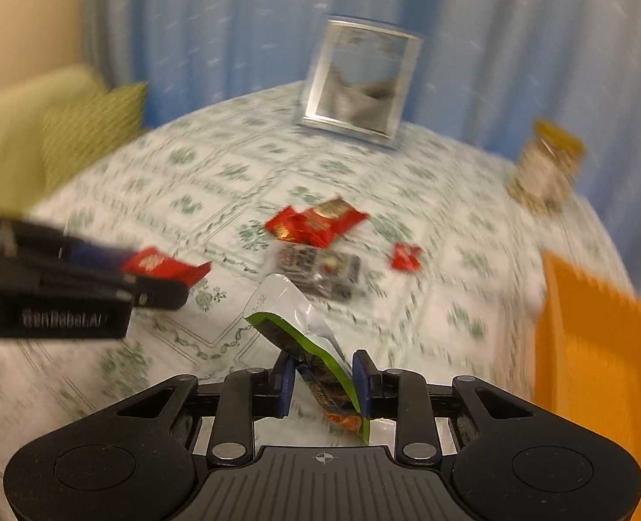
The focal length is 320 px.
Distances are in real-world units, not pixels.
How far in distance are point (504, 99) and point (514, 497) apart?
2.494ft

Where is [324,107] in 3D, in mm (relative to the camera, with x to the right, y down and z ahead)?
(6, -247, 486)

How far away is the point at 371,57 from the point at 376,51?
0.014m

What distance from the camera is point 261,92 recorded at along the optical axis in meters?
0.669

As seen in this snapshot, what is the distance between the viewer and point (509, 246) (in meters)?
0.339

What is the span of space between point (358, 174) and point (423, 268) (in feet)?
0.574

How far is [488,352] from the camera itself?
22.4 cm

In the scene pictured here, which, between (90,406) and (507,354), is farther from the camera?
(507,354)

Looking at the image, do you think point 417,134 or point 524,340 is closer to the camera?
point 524,340

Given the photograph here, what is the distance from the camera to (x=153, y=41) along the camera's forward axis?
833 millimetres

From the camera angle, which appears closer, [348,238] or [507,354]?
[507,354]

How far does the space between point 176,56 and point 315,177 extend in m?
0.909

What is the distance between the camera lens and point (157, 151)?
1.353ft

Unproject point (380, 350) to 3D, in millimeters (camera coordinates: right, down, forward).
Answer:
(42, 62, 217)

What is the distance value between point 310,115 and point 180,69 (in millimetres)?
750

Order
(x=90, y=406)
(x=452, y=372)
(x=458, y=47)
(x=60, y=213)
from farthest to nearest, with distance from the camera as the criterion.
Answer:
(x=458, y=47), (x=60, y=213), (x=452, y=372), (x=90, y=406)

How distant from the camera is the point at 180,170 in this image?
375mm

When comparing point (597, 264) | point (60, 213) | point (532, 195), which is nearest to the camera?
point (60, 213)

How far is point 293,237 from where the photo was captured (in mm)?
282

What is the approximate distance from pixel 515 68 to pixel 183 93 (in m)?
1.008

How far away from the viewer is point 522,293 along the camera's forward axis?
280mm

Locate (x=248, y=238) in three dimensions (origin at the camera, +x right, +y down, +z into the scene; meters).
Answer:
(-0.065, -0.020, 0.290)

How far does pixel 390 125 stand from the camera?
46.4 cm
